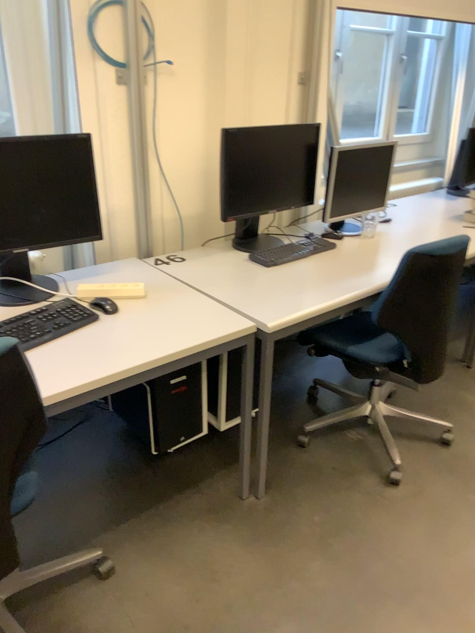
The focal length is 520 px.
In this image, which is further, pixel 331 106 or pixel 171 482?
pixel 331 106

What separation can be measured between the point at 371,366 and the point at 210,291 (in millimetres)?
745

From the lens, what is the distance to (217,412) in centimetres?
207

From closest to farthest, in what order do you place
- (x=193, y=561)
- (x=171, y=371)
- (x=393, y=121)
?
(x=171, y=371) < (x=193, y=561) < (x=393, y=121)

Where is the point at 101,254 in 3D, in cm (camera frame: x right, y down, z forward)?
(-60, -25, 234)

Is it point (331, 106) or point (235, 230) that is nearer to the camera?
point (235, 230)

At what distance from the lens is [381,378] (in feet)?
7.29

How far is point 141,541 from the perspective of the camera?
5.81 feet

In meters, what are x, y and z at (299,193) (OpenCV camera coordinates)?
(0.29, -0.53, 2.39)

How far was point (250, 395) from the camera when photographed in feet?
6.68

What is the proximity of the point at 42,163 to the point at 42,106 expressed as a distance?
3.06 ft

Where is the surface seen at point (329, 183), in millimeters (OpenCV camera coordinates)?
(442, -605, 2500)

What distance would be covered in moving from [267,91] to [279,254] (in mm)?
818

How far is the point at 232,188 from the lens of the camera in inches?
84.1

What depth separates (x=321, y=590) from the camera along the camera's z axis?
162cm

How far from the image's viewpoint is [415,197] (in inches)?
139

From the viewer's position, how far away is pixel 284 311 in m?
1.77

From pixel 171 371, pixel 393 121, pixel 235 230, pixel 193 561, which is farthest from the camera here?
pixel 393 121

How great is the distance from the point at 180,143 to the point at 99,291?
2.72 feet

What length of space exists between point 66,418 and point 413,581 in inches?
60.6

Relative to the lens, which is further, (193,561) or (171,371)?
(193,561)

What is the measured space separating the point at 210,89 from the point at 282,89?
1.43ft

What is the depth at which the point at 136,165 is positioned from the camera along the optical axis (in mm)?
2137
